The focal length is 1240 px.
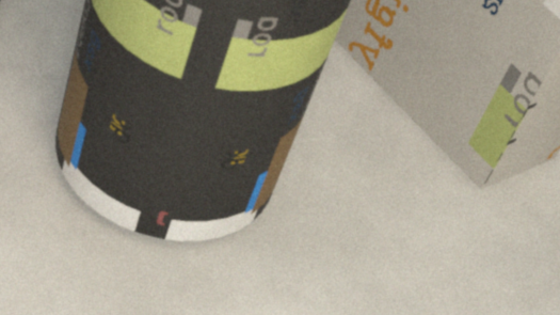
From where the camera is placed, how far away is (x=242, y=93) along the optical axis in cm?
34.2

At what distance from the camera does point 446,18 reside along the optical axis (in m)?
0.436

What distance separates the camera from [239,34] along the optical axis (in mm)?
326

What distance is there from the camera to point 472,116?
1.442 ft

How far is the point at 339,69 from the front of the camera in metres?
0.473

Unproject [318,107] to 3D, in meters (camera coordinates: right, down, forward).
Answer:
(0.014, -0.018, 0.454)

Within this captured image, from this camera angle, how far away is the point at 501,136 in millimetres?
431

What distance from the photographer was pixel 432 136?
45.8 cm

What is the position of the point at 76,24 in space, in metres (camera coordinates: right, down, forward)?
(-0.074, -0.049, 0.449)

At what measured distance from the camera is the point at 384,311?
0.394 meters

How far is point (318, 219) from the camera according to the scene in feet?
1.358

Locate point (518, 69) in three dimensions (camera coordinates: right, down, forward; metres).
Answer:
(0.079, -0.029, 0.417)
